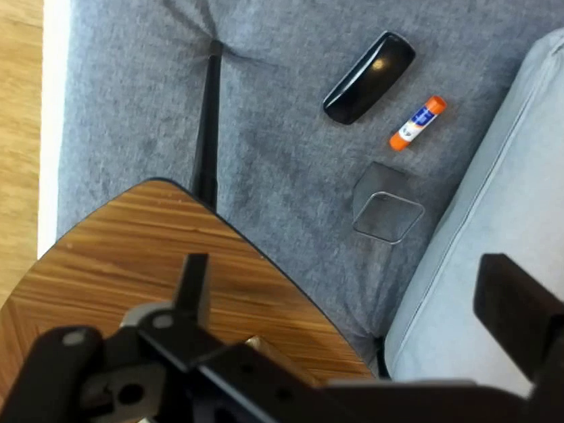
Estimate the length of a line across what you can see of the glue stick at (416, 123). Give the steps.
Physical size ≈ 10.6 cm
Edges: (392, 148), (442, 98)
Size in pixels = sqrt((442 - 392)^2 + (148 - 98)^2) = 71 px
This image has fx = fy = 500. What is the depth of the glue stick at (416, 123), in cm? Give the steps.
Distance = focal length * physical size / size in pixels = 500 * 10.6 / 71 = 74.6 cm
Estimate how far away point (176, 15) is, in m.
0.728
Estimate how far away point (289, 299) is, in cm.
40.3
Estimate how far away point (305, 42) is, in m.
0.739
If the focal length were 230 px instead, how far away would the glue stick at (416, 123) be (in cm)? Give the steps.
Distance = focal length * physical size / size in pixels = 230 * 10.6 / 71 = 34.3 cm
